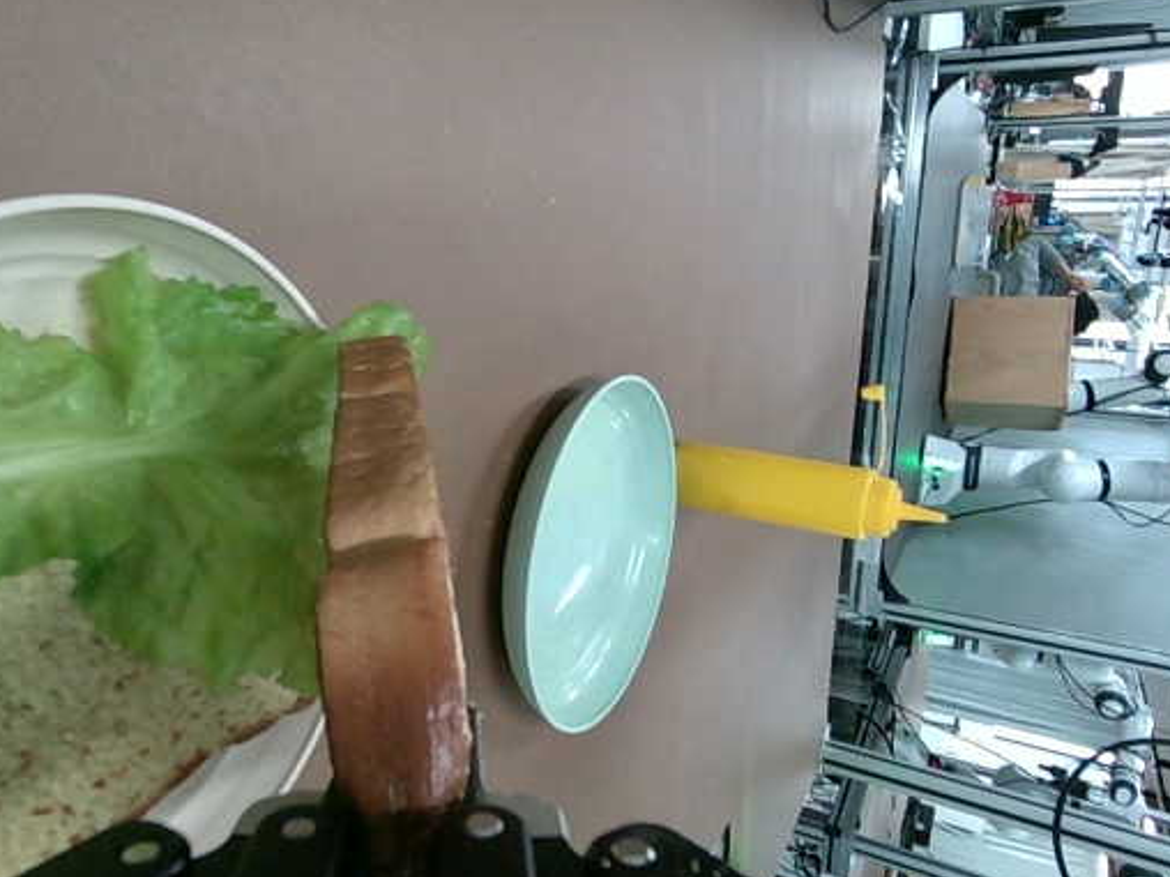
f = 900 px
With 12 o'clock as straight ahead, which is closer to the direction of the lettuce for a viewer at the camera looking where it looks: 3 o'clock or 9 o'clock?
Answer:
9 o'clock
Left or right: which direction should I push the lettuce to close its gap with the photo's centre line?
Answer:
right
